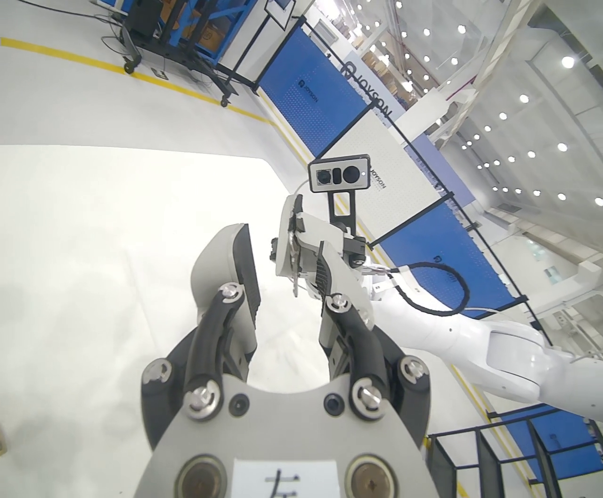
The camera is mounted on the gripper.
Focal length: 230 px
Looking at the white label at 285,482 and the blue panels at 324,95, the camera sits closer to the white label.
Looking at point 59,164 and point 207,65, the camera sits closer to point 59,164.
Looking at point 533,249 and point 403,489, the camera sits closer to point 403,489.
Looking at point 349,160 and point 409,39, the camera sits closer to point 349,160.
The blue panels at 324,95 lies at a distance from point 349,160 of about 3.3 m.
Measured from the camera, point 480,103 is 4.4 m away.
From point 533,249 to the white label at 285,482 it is 6.5 m.
